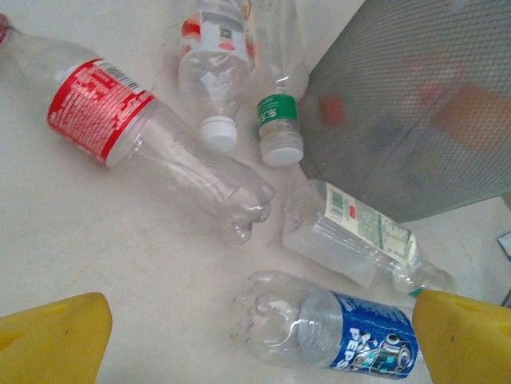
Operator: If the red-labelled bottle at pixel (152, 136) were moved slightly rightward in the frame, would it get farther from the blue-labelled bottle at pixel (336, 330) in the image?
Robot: no
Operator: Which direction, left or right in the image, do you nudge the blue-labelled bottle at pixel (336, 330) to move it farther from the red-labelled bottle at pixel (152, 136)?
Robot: right
